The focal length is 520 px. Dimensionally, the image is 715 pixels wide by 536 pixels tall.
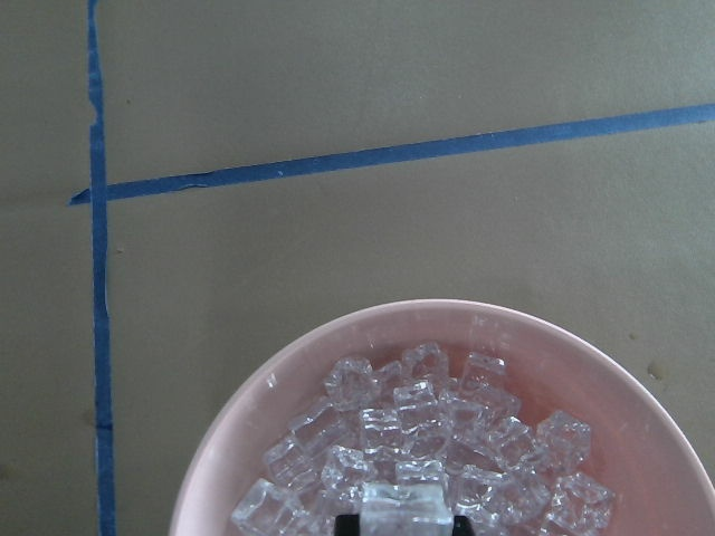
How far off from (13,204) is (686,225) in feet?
1.332

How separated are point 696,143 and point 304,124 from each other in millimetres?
232

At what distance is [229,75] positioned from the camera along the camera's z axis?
1.074 ft

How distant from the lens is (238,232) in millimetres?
312

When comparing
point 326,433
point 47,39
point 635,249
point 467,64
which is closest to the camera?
point 326,433

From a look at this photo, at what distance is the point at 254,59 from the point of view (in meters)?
0.328

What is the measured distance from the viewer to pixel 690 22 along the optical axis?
0.311 metres

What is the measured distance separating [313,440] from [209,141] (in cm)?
19.1

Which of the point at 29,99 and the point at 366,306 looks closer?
the point at 366,306

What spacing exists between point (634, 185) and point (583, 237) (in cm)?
4.3

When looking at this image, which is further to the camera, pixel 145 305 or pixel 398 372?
pixel 145 305

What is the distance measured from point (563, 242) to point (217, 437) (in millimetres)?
214

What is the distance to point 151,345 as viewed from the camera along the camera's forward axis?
30.5 cm

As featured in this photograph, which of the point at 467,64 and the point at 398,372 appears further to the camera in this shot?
the point at 467,64

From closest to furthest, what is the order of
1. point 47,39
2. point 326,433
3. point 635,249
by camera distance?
point 326,433 → point 635,249 → point 47,39

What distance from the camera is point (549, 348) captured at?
0.204 metres

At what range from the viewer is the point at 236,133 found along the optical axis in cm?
32.1

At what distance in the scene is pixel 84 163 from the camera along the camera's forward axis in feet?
1.068

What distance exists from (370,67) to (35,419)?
29.2cm

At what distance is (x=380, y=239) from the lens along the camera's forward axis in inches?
12.02

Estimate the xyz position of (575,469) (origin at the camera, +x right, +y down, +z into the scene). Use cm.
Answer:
(10.0, 9.4, 23.7)

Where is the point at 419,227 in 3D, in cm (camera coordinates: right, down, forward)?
(3.6, -2.3, 30.5)

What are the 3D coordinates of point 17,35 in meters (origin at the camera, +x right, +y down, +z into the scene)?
(-0.228, -0.155, 0.343)
